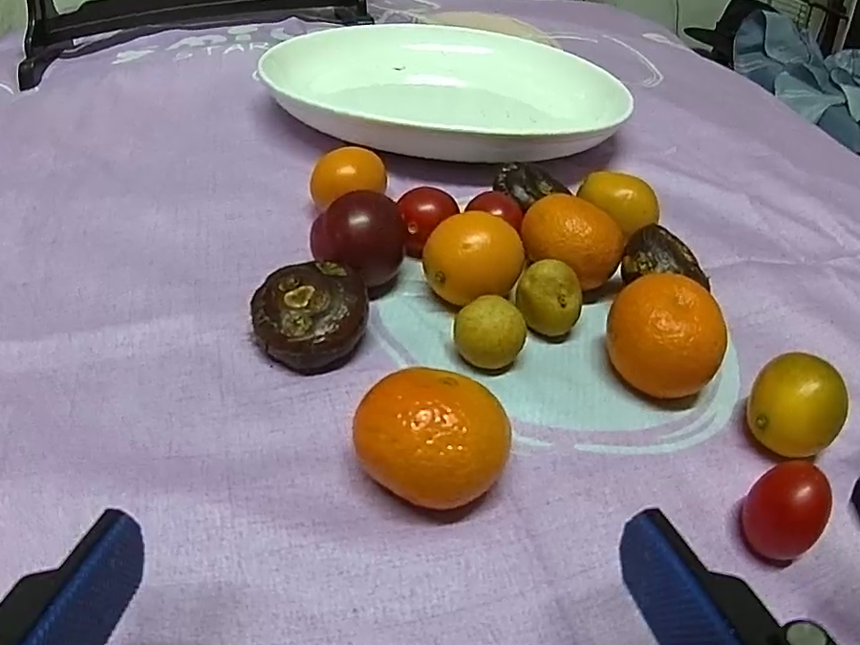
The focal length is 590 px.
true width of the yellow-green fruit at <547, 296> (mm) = 25
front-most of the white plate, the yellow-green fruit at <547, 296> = yellow-green fruit
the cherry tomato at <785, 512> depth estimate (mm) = 135
